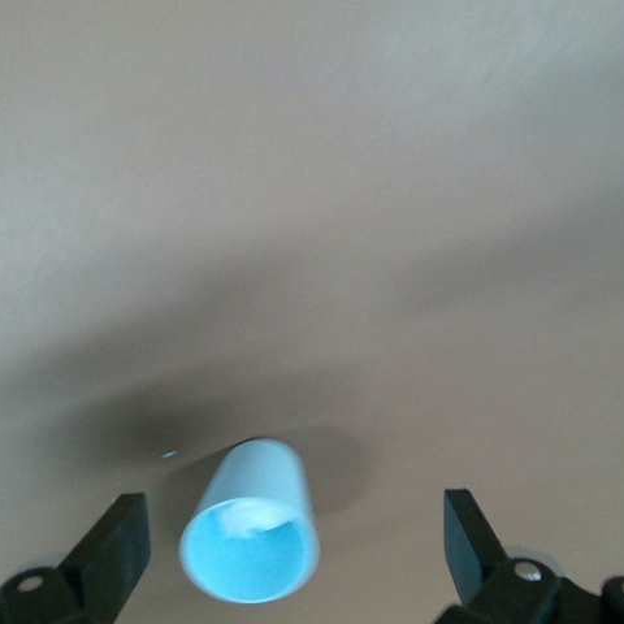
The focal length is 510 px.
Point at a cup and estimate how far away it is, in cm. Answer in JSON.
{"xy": [248, 549], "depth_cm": 33.2}
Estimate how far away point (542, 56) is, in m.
0.296
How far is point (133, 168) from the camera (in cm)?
30.8
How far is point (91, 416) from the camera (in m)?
0.358
